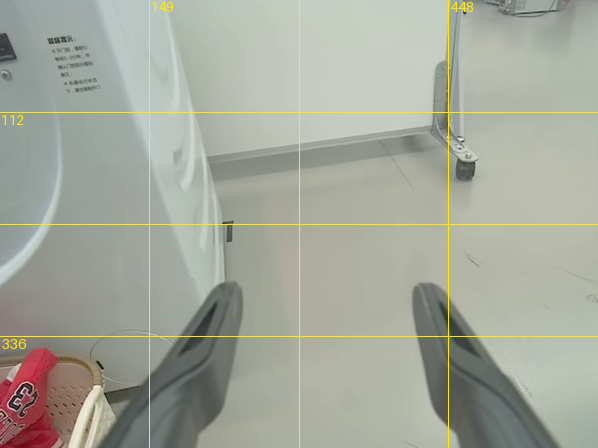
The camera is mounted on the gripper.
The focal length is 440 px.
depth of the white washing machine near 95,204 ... 41.9 centimeters
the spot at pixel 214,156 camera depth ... 107.8 centimeters
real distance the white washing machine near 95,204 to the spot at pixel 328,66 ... 70.2 centimeters
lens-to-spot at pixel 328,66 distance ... 98.6 centimeters
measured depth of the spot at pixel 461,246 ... 80.9 centimeters
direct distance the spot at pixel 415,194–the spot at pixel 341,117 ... 26.1 centimeters
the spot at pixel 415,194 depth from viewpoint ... 97.3 centimeters
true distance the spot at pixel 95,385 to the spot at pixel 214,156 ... 71.8 centimeters
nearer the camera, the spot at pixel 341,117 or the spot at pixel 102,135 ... the spot at pixel 102,135
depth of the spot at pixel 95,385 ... 43.8 centimeters
